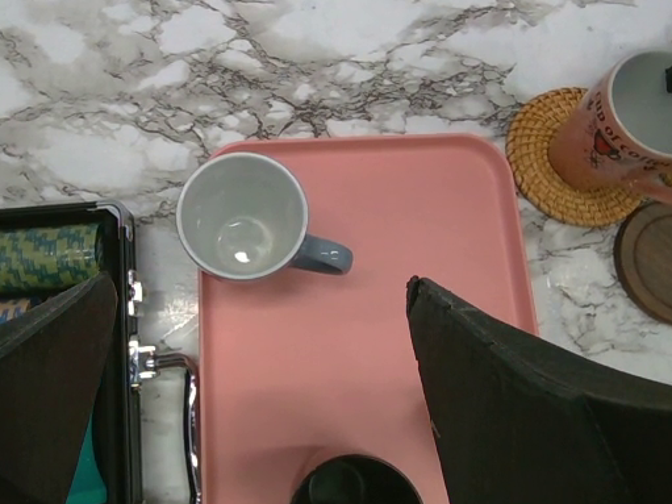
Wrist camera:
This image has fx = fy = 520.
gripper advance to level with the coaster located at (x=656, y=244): 5 inches.
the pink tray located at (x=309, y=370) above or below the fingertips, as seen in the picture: Below.
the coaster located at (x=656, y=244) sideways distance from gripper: Right by 11 inches.
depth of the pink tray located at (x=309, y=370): 13 inches.
